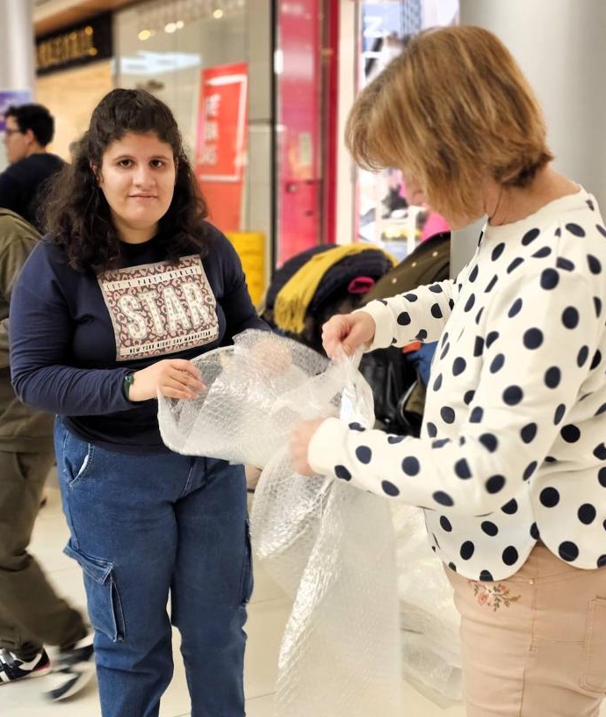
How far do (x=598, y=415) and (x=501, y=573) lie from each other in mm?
257

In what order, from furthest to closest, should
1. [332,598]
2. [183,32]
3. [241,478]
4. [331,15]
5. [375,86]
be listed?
[183,32]
[331,15]
[241,478]
[332,598]
[375,86]

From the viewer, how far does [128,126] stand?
1.66 meters

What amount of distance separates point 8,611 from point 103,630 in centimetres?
84

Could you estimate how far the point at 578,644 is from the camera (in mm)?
1215

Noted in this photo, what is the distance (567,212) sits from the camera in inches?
43.9

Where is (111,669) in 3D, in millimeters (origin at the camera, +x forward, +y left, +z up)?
(1791, 389, -632)

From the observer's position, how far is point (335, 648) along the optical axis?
5.02 feet

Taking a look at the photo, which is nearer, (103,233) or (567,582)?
(567,582)

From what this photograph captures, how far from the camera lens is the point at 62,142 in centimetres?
1262

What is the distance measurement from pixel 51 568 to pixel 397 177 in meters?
3.74

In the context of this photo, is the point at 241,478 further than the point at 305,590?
Yes

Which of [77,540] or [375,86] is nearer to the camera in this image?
[375,86]

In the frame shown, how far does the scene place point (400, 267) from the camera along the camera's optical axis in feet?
10.9

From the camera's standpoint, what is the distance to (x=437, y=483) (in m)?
1.06

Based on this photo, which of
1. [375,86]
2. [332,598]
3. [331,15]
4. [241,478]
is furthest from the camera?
[331,15]

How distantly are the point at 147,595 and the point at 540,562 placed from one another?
33.7 inches

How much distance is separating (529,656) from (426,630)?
1496 millimetres

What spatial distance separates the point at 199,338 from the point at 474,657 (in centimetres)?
81

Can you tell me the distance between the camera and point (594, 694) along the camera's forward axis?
126 cm

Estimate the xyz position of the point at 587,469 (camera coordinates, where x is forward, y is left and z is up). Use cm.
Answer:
(117, -38, -15)

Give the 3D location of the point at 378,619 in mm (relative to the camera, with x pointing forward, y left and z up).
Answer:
(1558, -135, -463)

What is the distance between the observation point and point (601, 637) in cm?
122
